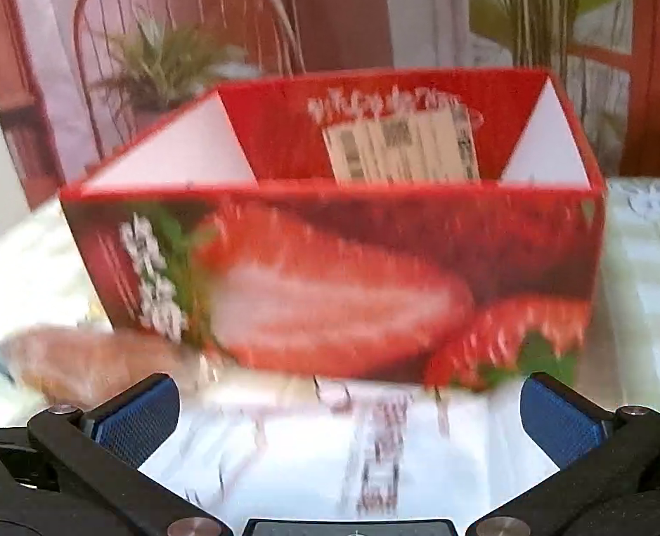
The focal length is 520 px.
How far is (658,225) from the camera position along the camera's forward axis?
0.398m

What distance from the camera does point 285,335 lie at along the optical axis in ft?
0.997

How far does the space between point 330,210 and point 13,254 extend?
445mm

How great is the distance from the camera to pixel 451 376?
0.287 meters

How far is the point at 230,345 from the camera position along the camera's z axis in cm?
32.4

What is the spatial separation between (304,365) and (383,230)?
11.2 centimetres

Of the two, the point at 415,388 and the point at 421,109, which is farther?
the point at 421,109

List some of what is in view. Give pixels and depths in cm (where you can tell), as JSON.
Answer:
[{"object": "barcode label", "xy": [403, 153], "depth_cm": 45.5}, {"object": "bread packet", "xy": [94, 360]}, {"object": "white packet", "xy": [347, 452], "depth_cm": 27.1}]

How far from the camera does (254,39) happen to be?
24.31 inches

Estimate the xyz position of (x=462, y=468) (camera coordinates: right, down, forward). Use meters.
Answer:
(0.067, 0.104, 0.250)

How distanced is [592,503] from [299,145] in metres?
0.451

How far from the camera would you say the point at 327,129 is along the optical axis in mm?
465

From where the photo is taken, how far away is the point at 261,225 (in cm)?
26.3

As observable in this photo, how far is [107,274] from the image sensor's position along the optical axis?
324mm

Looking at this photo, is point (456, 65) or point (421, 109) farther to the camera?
point (456, 65)

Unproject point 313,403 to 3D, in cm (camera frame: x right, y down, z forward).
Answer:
(-1.0, 8.0, 30.2)

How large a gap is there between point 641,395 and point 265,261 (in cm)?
22.8

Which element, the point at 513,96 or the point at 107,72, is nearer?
the point at 513,96
